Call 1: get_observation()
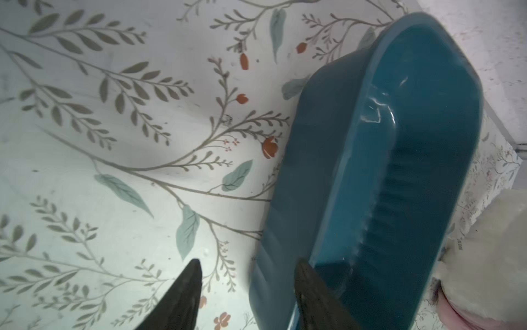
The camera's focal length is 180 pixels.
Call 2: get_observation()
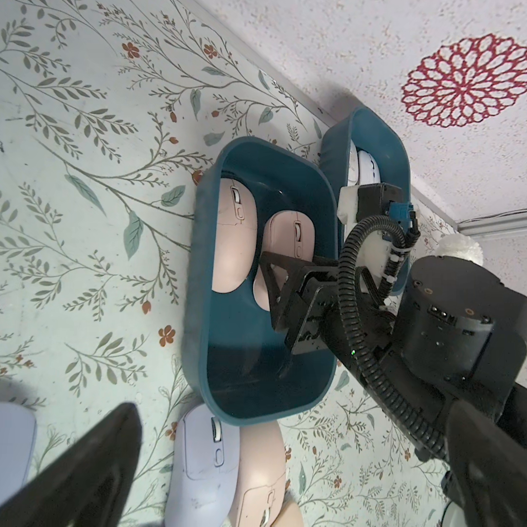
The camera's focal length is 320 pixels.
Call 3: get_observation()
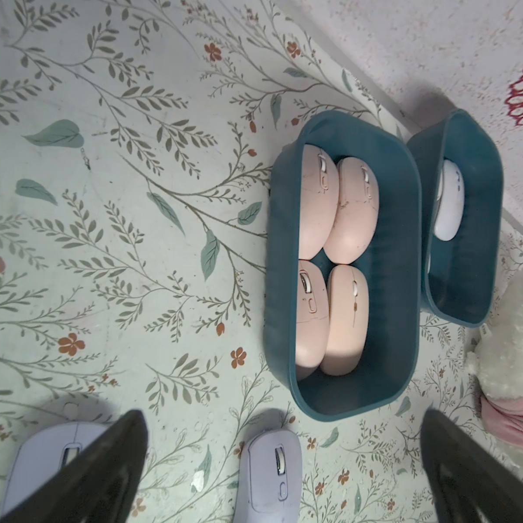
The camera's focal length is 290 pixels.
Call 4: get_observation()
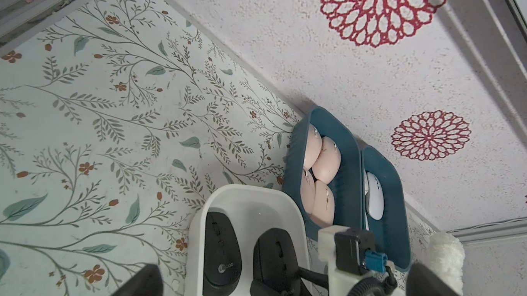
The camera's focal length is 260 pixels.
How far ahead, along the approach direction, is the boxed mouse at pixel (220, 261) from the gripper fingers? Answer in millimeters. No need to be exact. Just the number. 152
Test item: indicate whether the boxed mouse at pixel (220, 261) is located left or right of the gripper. left
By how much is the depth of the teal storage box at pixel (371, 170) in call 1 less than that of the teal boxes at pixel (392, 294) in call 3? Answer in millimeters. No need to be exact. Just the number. 125
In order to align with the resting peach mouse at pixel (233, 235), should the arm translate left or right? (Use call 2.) left
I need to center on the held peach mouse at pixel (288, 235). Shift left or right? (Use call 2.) left
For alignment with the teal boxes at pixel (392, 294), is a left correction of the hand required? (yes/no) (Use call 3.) no
